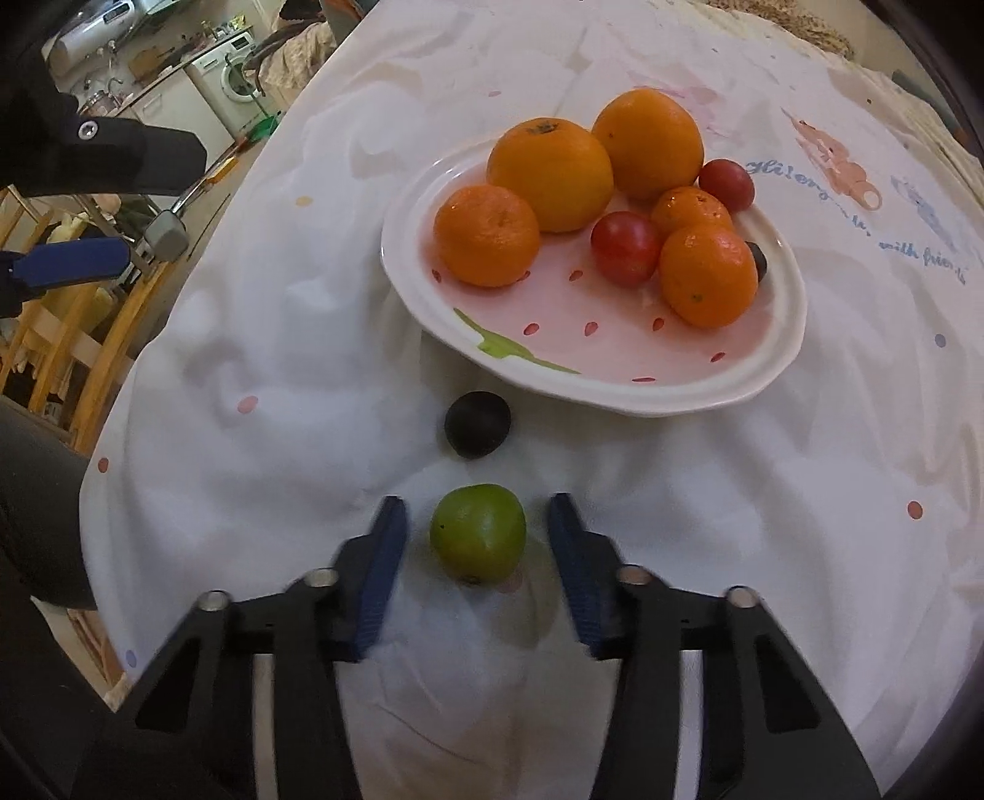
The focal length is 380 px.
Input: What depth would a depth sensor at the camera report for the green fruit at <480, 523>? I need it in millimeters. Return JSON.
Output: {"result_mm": 100}
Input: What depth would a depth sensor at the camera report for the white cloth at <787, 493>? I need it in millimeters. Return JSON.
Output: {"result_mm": 97}
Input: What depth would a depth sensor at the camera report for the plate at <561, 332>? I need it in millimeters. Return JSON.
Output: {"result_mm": 147}
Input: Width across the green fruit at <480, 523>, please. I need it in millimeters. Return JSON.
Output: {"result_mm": 27}
